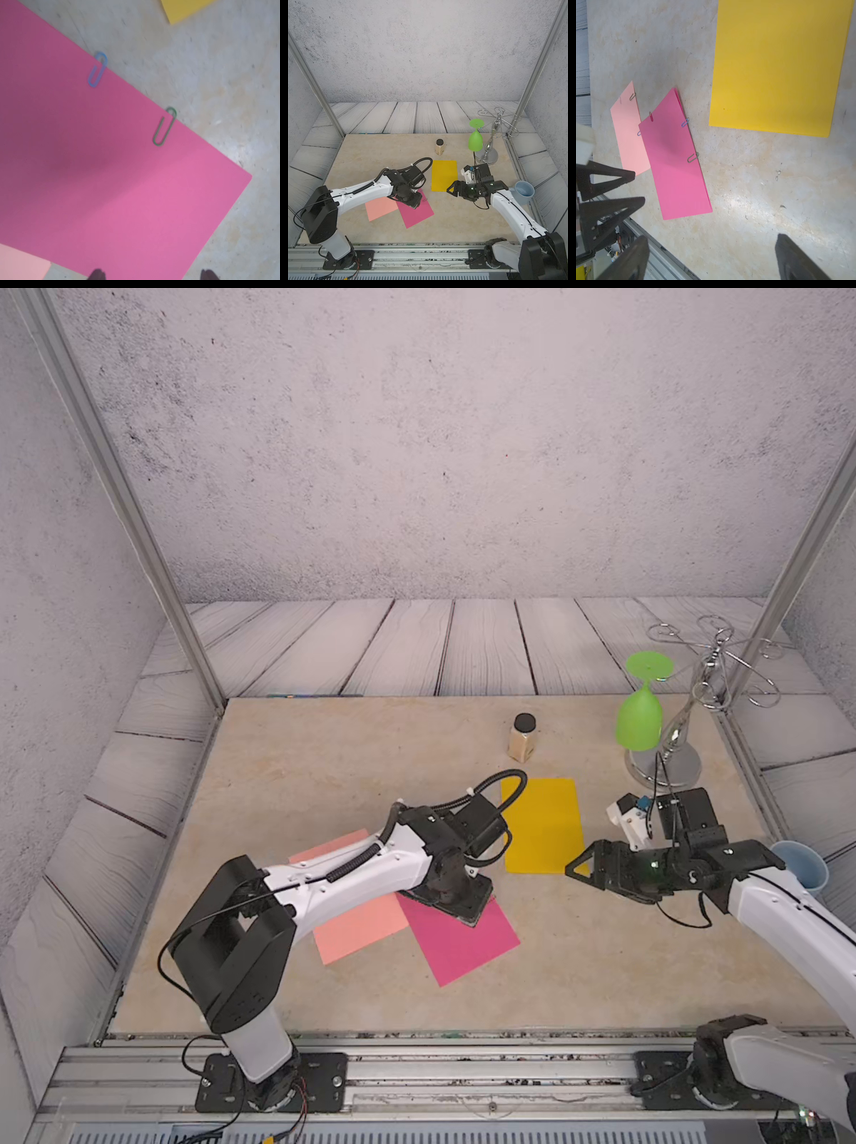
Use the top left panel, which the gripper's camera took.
[INFO] axial distance tip to the magenta sheet at (73, 179) (cm): 6.1
[INFO] the blue clip at (97, 69) side relative to gripper (left/right): left
[INFO] end effector approach offset of the green clip at (165, 126) (cm): 7.5
